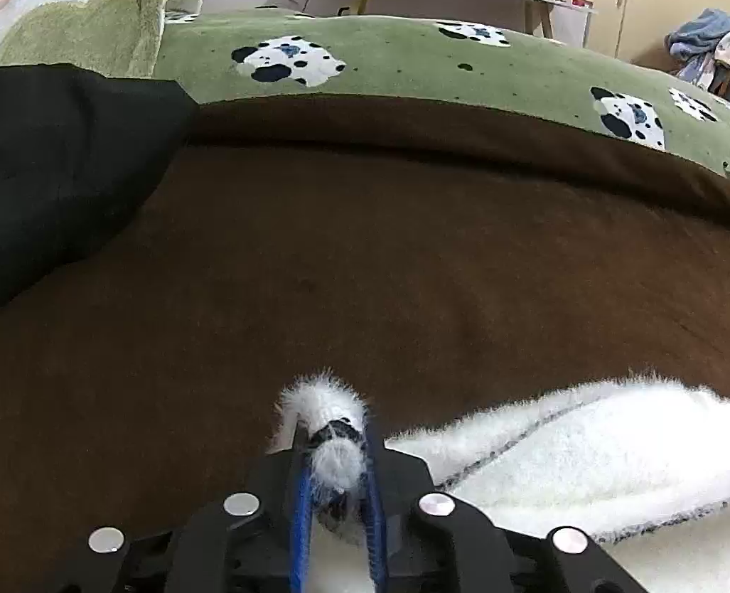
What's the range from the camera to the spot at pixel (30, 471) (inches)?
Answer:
Measured from the camera, the spot at pixel (30, 471) is 6.3 in away.
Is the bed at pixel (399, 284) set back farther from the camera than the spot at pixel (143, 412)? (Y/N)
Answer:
Y
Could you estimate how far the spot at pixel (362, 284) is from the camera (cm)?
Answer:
The estimated depth of the spot at pixel (362, 284) from the camera is 29.3 cm.
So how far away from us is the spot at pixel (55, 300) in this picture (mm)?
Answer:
Looking through the camera, the spot at pixel (55, 300) is about 255 mm away.
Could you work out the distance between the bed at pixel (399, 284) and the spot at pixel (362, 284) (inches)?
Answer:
The distance separating the bed at pixel (399, 284) and the spot at pixel (362, 284) is roughly 1.0 in.
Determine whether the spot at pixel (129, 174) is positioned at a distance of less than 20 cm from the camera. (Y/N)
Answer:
N
